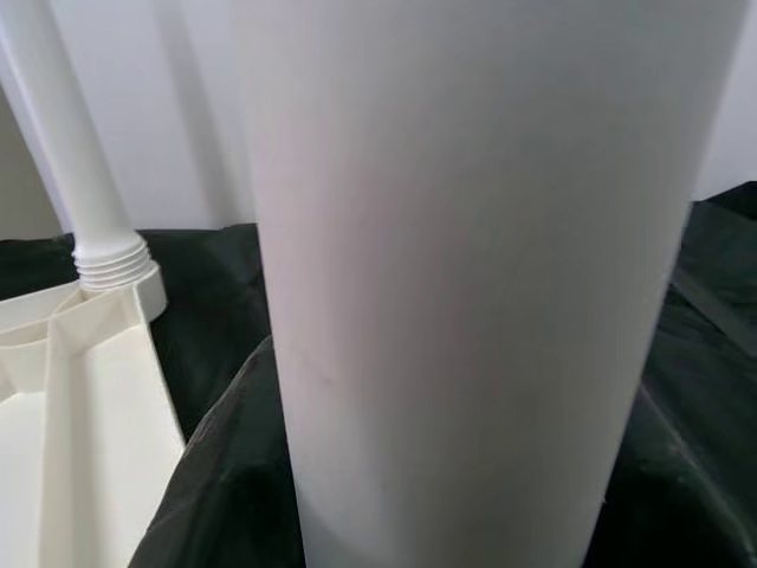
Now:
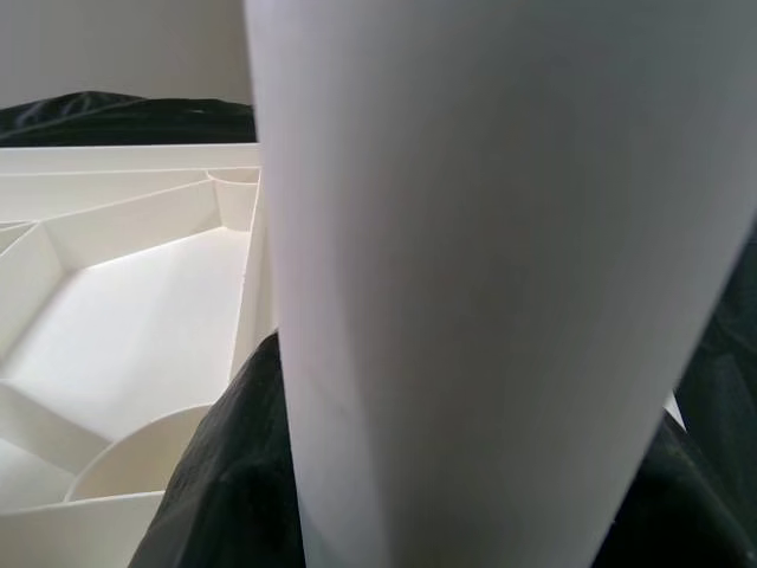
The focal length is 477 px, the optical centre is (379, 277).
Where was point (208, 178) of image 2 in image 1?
out of view
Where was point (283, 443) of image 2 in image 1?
on the gripper
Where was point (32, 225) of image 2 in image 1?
out of view
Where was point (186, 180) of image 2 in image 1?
out of view
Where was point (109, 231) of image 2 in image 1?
out of view
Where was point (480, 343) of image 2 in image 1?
out of view
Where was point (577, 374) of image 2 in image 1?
out of view
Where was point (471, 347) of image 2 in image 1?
out of view
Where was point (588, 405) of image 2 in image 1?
out of view
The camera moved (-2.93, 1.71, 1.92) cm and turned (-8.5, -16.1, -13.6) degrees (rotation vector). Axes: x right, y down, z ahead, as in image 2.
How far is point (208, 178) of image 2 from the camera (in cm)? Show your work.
Same point in image 1: out of view, so can't triangulate
Estimated depth ≈ 30.2 cm
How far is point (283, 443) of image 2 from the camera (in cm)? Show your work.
Same point in image 1: it moves with the camera, so can't triangulate
Estimated depth ≈ 6.0 cm
